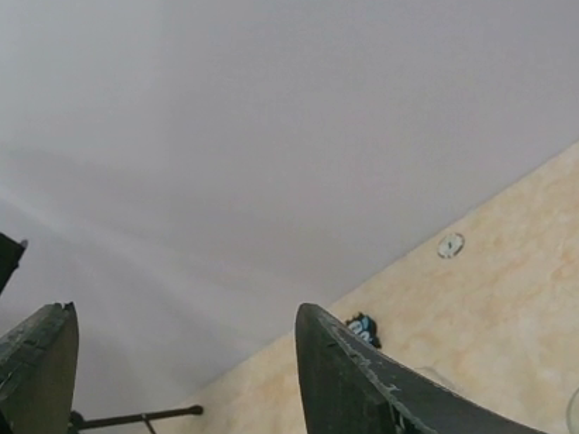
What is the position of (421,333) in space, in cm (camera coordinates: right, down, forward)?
(16.7, 15.1, 82.0)

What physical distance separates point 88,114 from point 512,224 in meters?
0.569

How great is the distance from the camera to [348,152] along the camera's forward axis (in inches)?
32.86

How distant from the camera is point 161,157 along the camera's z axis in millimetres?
821

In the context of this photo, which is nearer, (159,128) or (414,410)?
(414,410)

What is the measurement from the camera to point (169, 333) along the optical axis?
101.7cm

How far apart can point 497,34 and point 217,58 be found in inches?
12.96

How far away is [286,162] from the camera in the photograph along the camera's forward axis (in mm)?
838

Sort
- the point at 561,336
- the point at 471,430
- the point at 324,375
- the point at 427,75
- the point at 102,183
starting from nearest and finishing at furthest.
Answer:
1. the point at 471,430
2. the point at 324,375
3. the point at 561,336
4. the point at 427,75
5. the point at 102,183

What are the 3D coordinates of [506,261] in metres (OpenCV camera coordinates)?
(0.264, 0.055, 0.800)

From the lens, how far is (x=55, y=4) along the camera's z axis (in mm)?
695

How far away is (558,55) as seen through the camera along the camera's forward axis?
776mm

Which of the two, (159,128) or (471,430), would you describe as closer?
(471,430)

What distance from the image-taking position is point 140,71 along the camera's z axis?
29.56 inches

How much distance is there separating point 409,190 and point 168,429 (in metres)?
0.615

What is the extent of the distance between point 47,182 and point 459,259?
0.581 metres

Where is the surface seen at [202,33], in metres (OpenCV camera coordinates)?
(-0.107, -0.221, 0.729)

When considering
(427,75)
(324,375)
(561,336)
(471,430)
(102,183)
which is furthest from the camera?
(102,183)

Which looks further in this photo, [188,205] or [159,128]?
[188,205]

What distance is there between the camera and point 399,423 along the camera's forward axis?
8.1cm

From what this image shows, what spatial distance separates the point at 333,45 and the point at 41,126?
1.289 ft

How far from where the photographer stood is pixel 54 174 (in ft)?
2.713

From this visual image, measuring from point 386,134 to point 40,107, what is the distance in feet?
1.496
